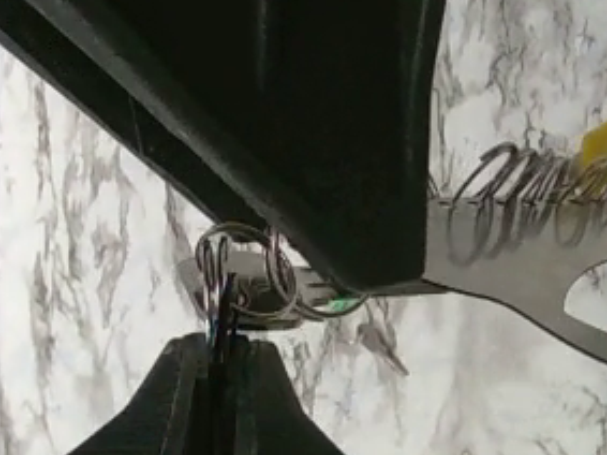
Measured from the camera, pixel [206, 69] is 101 mm away.
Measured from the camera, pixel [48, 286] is 619 mm away.
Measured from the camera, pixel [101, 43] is 93 mm away.
